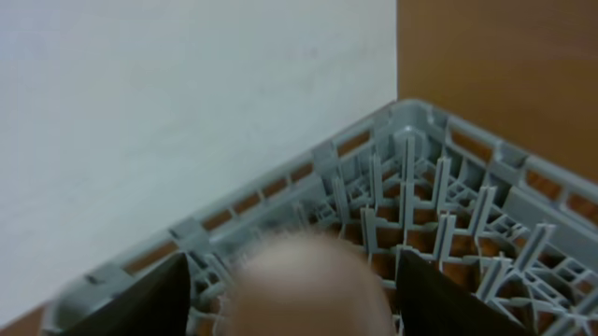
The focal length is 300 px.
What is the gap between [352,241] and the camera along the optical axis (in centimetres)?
38.5

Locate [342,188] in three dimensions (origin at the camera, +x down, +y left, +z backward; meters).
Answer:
(0.027, -0.059, -0.388)

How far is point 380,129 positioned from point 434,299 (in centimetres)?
35.3

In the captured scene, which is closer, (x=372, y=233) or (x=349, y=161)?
(x=372, y=233)

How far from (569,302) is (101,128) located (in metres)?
0.51

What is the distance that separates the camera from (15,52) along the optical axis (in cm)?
28.1

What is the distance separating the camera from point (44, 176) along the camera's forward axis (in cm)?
34.3

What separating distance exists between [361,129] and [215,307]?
282 millimetres

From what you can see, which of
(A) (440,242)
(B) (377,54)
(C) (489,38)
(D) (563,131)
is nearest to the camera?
(A) (440,242)

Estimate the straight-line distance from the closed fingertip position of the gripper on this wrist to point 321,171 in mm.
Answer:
301

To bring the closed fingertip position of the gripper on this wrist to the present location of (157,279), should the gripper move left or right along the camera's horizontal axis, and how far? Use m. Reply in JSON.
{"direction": "left", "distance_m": 0.034}

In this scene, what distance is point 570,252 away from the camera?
296 millimetres

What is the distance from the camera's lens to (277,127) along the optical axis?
46.6 centimetres

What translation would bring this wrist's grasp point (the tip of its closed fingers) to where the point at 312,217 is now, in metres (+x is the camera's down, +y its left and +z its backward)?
(0.033, -0.022, -0.318)

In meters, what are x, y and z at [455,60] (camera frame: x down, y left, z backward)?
(-0.147, -0.219, -0.415)

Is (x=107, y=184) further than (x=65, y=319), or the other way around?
(x=107, y=184)

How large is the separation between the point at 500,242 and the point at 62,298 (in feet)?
1.53

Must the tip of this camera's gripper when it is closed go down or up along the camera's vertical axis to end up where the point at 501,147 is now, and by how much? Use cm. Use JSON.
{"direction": "up", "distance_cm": 5.6}

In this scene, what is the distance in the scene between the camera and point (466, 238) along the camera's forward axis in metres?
0.34

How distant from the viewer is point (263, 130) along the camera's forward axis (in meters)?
0.46

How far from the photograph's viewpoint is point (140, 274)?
13.68 inches

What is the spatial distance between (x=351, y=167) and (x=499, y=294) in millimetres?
213

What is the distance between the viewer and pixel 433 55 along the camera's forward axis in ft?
1.46

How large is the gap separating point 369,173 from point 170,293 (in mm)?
341

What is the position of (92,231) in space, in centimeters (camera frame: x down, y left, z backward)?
(8.6, 27.3, -40.4)

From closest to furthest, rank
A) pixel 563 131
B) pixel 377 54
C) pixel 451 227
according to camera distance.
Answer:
1. pixel 451 227
2. pixel 563 131
3. pixel 377 54
